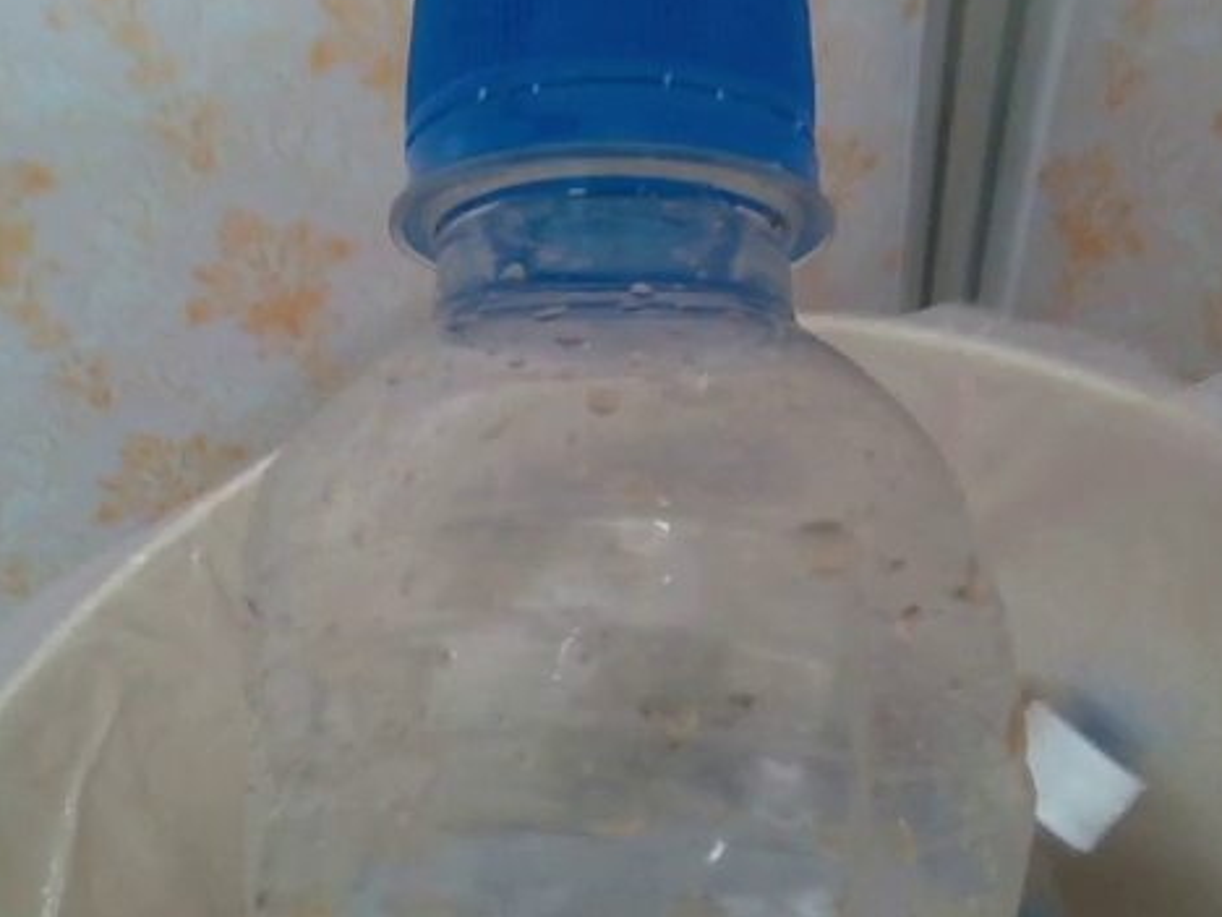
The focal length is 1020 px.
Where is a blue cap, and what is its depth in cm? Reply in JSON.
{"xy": [680, 56], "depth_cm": 7.3}
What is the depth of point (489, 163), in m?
0.076
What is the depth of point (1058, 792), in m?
0.226
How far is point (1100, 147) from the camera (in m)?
0.379
